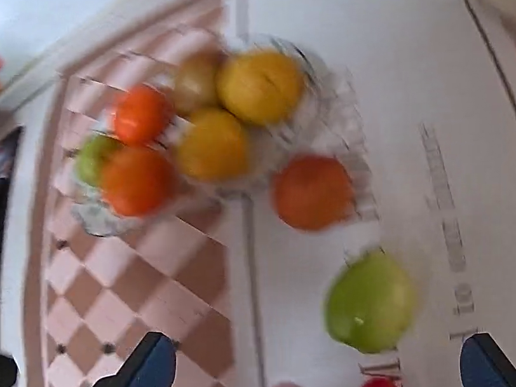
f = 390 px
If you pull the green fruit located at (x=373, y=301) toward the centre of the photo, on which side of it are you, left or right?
Left.
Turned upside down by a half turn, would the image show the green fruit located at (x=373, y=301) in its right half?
No.
